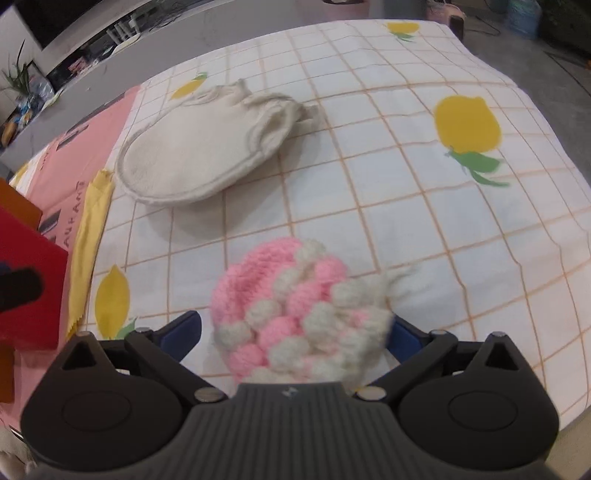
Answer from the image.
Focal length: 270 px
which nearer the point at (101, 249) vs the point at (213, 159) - The point at (213, 159).
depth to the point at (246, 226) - 18.8 centimetres.
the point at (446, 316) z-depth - 14.2 centimetres.
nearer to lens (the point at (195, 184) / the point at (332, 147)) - The point at (195, 184).
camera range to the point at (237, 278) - 12.3 centimetres.
